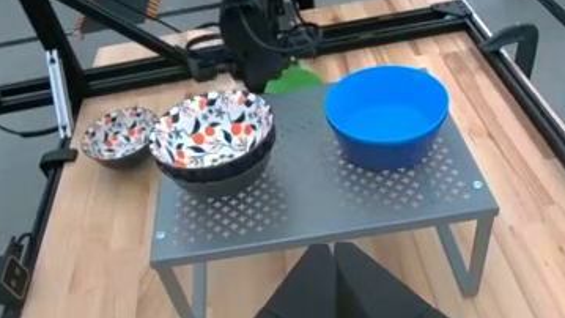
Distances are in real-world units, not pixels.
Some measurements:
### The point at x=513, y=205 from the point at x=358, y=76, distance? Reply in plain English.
The 3D distance between the point at x=513, y=205 and the point at x=358, y=76 comes to 10.9 inches.

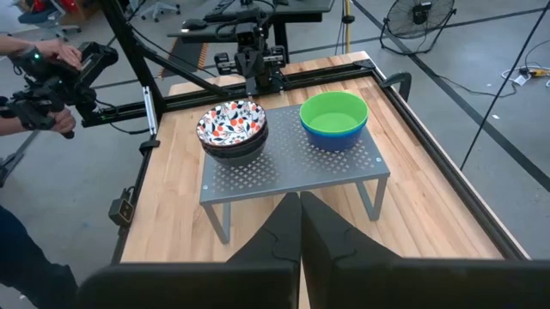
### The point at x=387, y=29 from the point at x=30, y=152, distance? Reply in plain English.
The 3D distance between the point at x=387, y=29 and the point at x=30, y=152 comes to 137.4 inches.

